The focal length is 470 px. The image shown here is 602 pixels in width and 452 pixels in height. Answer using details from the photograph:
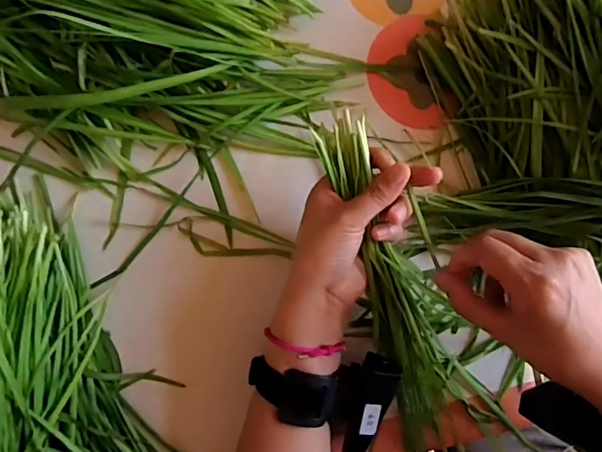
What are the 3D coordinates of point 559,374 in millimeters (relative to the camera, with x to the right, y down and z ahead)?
(153, 88, 263)

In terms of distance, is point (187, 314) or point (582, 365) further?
point (187, 314)

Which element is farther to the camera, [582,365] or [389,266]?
[389,266]

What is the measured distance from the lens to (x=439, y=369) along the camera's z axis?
14.19 inches

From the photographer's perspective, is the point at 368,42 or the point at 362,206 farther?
the point at 368,42

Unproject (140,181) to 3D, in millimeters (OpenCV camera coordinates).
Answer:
(-130, -36, 400)

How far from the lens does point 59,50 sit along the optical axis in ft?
1.243

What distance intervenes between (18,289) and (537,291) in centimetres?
33.6

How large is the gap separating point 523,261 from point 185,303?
0.257 meters

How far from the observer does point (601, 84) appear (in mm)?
325

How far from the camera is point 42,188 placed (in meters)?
0.400

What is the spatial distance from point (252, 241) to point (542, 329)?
22.7cm

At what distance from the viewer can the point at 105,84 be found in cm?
38.0

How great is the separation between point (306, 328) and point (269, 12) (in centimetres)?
26.0

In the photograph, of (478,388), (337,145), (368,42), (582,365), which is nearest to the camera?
(582,365)

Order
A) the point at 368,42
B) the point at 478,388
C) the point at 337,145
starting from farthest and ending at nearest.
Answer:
the point at 368,42 → the point at 478,388 → the point at 337,145

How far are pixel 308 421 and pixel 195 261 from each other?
0.158 meters

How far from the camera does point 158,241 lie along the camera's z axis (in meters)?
0.391

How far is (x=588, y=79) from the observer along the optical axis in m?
0.327

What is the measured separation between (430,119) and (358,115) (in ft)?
0.377

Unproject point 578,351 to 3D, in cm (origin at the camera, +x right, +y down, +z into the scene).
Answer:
(15.6, 7.1, 25.1)

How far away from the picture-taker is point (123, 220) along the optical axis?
0.396 m

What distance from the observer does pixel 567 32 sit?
32.8 centimetres
